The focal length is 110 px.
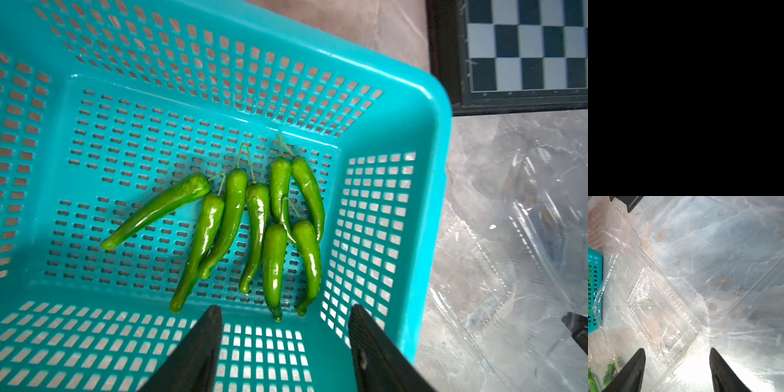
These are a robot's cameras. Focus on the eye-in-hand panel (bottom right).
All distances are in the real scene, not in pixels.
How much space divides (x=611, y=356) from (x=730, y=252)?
0.34 meters

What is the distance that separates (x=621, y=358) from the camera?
245mm

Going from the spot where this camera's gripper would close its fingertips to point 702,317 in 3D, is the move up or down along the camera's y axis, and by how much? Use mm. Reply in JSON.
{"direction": "up", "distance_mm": 21}

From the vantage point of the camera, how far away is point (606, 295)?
280 mm

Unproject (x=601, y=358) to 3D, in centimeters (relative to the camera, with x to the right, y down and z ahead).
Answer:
(-24.6, 17.3, 29.9)

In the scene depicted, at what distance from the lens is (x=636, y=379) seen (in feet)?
0.25

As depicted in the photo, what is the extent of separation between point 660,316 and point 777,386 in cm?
15.6

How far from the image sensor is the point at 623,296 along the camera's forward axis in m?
0.24

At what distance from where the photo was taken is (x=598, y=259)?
0.891 feet

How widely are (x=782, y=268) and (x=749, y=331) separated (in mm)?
65

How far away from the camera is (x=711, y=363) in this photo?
0.09 m

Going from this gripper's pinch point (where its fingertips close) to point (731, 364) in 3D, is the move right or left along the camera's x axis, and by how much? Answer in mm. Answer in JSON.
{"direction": "right", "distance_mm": 59}

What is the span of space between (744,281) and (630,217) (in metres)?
0.25

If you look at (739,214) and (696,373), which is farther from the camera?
(696,373)

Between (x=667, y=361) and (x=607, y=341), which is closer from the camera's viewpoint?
(x=667, y=361)

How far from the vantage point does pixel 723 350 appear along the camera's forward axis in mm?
137

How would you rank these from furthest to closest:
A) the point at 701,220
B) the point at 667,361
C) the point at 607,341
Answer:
the point at 607,341 > the point at 667,361 > the point at 701,220

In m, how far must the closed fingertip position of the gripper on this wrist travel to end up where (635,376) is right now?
0.04

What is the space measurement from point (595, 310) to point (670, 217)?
285 millimetres

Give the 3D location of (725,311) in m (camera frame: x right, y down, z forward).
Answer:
(0.046, 0.019, 0.134)

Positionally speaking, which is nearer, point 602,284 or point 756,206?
point 756,206

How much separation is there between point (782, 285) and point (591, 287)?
36.2 cm

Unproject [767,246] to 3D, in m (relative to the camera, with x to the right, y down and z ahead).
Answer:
(0.079, -0.044, 0.115)

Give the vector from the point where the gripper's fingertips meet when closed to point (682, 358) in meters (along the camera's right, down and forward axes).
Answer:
(0.002, 0.041, 0.069)

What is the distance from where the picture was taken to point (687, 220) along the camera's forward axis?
0.513 feet

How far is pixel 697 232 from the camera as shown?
150 mm

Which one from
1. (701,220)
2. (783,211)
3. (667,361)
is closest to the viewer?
(783,211)
